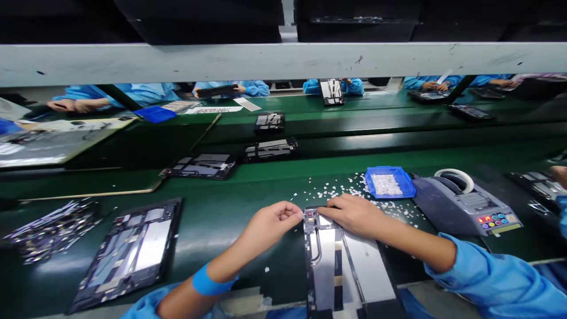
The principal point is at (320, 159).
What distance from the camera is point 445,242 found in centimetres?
25.4

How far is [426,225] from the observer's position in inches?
16.32

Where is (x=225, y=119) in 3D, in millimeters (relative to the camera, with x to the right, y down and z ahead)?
(-571, -315, 843)

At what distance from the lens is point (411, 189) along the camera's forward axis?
1.465ft

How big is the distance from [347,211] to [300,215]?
0.095m

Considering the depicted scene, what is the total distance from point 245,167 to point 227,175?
2.96 inches

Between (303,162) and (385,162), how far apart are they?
0.348 meters

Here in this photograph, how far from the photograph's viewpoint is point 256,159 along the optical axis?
595mm

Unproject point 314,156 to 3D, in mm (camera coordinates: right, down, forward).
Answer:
(-24, -17, 618)

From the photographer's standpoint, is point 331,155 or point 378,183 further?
point 331,155

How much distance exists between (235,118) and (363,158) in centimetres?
79.9

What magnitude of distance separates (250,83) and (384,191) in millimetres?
1431

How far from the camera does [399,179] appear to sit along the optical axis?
512 mm

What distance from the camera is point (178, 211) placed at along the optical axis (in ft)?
1.432

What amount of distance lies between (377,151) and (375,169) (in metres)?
0.179

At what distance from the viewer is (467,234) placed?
0.395 metres

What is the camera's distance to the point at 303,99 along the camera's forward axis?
118.0 centimetres

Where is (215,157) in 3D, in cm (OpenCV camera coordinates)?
(-44.4, -1.3, 59.7)

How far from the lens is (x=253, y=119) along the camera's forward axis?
82.3cm
